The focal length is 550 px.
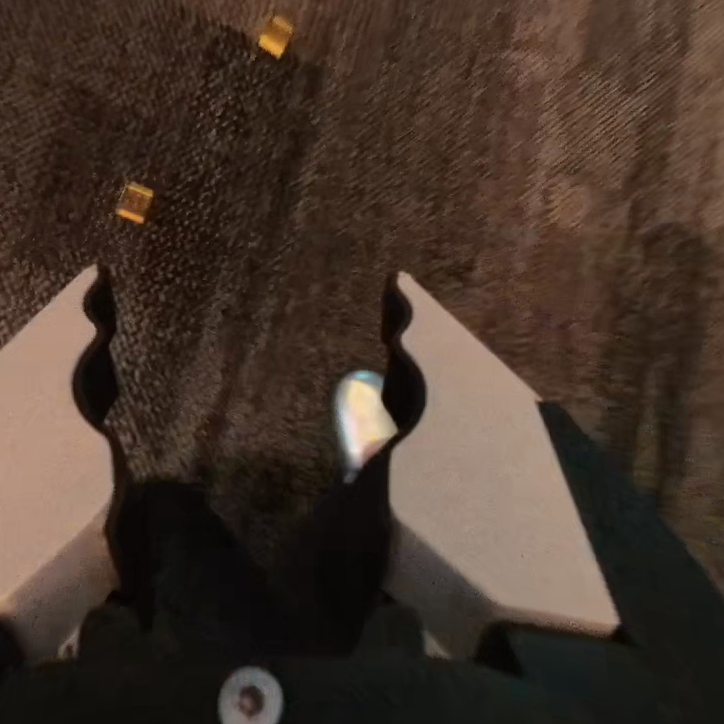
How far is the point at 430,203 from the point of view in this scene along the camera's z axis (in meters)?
0.575

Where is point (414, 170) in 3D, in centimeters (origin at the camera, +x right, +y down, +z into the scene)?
(4.6, -19.9, 56.8)

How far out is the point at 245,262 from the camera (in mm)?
490

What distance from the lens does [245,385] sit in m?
0.489

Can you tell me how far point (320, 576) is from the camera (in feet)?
1.699

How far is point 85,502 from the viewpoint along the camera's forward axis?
68mm

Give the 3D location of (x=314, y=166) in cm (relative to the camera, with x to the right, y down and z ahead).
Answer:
(-5.1, -19.3, 52.1)

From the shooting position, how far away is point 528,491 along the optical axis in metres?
0.083

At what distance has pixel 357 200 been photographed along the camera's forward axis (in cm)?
54.0

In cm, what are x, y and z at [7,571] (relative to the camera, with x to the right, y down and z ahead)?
(-4.2, 2.5, 5.9)

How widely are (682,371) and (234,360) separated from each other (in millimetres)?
524

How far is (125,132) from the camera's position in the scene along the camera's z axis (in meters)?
0.442

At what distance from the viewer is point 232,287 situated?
0.484 meters
